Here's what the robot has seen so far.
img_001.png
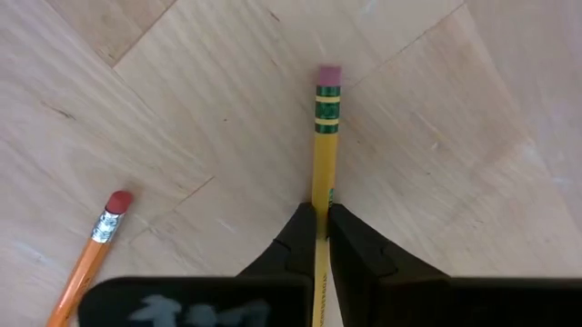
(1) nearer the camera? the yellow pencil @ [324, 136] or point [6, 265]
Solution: The yellow pencil @ [324, 136].
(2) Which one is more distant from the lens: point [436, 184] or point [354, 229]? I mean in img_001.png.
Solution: That's point [436, 184].
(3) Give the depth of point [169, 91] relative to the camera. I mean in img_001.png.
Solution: Point [169, 91] sits about 0.093m away.
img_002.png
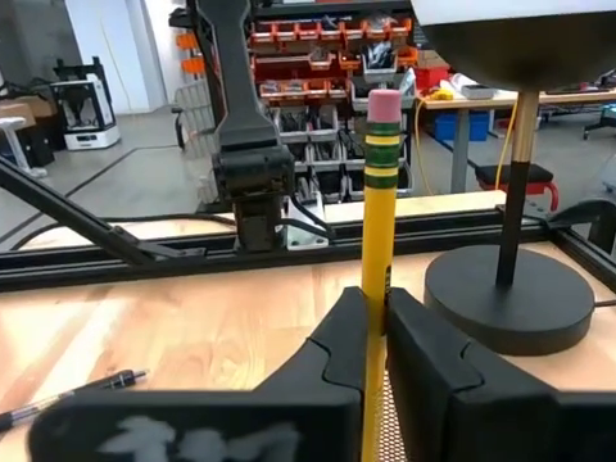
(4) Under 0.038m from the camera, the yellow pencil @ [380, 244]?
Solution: no
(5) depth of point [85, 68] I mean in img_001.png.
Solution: It's about 0.090m away.
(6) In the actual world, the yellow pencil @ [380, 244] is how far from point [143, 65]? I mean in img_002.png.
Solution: I get 5.602m.
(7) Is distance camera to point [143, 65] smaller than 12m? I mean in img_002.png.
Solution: yes
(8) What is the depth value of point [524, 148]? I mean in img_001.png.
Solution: The depth is 0.100m.
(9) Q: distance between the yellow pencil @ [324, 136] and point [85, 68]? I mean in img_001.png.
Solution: Somewhere around 0.077m.
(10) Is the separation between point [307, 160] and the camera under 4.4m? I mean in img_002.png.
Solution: yes
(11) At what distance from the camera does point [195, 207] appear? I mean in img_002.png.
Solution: Estimated at 2.938m.
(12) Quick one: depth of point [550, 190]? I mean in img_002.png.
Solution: I'd estimate 2.144m.
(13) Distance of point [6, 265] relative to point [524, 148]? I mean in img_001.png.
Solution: Around 0.201m, point to point.
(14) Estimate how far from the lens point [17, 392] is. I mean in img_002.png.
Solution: Roughly 0.354m.
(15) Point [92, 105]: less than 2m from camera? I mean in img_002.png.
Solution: no
